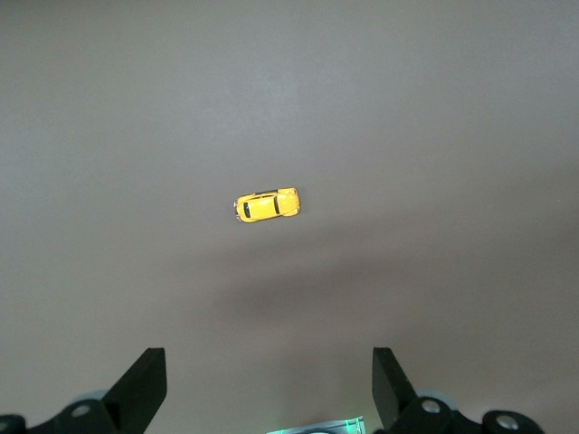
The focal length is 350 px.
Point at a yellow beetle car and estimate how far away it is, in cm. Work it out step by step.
Location: (256, 207)
Endpoints: (235, 210), (298, 200)
Size in the image = √((298 − 235)² + (210 − 200)²) = 64 px
Physical size ≈ 10.7 cm
Depth = focal length × physical size ÷ size in the image = 350 × 10.7 ÷ 64 = 58.5 cm
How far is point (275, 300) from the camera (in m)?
0.639
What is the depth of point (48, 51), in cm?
55.1
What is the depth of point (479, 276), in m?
0.636
